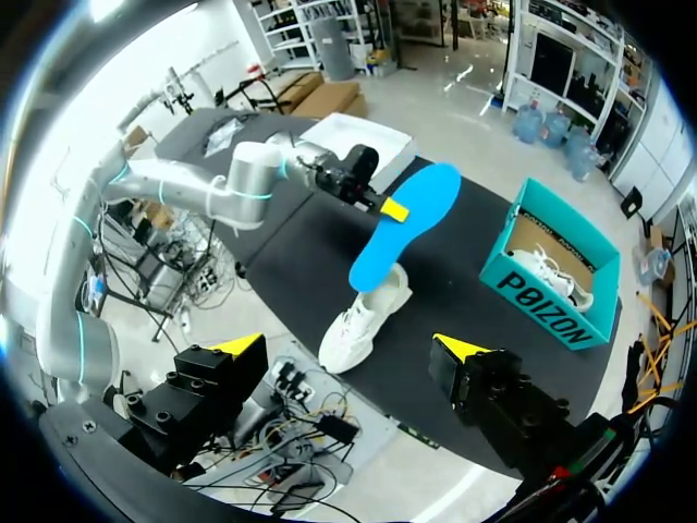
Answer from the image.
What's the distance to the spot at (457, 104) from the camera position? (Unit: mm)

2074 mm

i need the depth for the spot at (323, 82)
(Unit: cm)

236.0 cm

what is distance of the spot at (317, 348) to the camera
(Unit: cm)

54.7 cm

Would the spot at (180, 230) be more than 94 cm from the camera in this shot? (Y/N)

Y

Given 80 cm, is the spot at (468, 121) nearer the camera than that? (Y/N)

N

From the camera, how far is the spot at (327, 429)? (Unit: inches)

37.2 in

